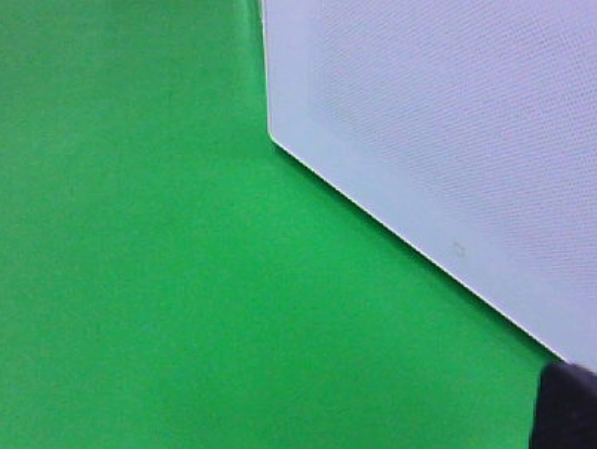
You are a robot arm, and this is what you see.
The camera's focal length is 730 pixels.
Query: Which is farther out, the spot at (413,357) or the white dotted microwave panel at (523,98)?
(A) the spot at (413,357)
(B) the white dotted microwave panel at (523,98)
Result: (A)
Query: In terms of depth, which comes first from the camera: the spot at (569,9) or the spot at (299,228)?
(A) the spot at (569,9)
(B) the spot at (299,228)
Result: (A)
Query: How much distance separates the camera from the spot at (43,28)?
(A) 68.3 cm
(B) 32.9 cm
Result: (A)
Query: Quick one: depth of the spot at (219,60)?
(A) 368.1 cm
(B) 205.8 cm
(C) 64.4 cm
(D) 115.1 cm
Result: (C)
